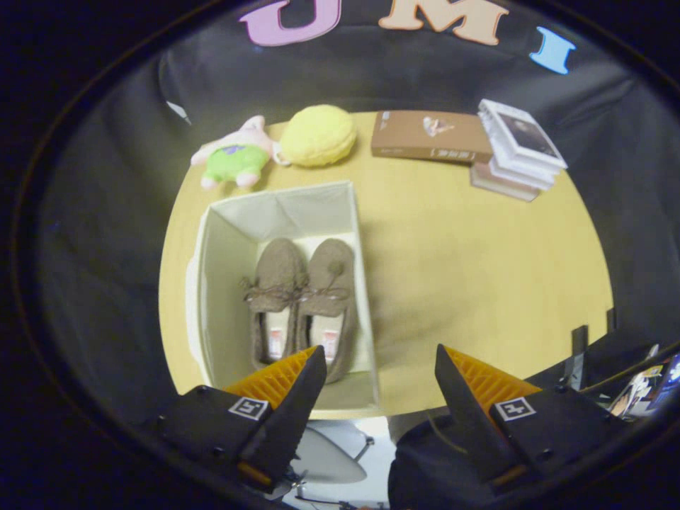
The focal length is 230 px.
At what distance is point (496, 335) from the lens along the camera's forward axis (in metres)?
0.318

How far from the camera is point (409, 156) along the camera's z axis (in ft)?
1.491

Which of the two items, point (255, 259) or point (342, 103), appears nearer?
point (255, 259)

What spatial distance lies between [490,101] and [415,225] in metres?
0.532

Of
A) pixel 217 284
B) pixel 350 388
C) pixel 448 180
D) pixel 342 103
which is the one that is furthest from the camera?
pixel 342 103

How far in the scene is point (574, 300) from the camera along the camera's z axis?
30.3 centimetres

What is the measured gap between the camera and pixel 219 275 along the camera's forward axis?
30.8 centimetres

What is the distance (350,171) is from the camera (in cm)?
47.8

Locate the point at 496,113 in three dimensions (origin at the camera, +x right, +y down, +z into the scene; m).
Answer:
(0.371, -0.438, 0.390)

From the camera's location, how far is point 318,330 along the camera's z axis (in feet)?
1.079

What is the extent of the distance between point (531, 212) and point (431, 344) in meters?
0.411

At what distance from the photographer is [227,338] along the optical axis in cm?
29.0

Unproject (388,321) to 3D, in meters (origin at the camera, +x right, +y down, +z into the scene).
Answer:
(0.076, 0.125, 0.357)

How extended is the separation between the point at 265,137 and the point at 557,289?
787 mm

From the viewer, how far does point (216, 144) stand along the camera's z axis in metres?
0.445

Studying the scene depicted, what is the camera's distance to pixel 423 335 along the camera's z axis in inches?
13.41

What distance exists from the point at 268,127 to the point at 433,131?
49.1 cm

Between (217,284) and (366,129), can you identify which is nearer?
(217,284)

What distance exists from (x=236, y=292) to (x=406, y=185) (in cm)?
39.4

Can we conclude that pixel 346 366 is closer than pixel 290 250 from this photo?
Yes

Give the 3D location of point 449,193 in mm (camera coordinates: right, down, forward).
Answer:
(222, -151, 430)

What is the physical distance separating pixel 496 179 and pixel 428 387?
1.631ft

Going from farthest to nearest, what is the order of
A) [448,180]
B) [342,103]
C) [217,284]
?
[342,103] → [448,180] → [217,284]
